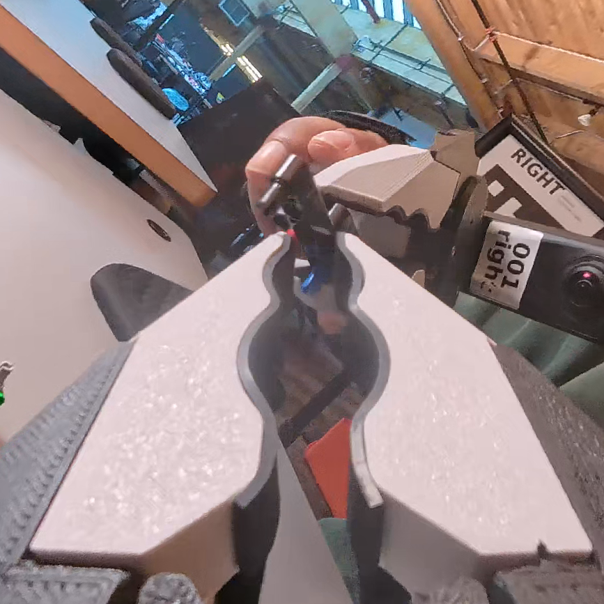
Q1. How far off is the surface at (208, 310) from the surface at (302, 470)? No need to be exact. Say it as you would aloud.
A1. two hundred fifty-eight centimetres

Q2. Camera-to-surface at (208, 310) range? No need to be exact. Say it as you would aloud.
A2. ten centimetres

Q3. Less than 6 centimetres between the lens and the surface at (435, 481)? Write 1 for yes and 0 for no.
A3. 0

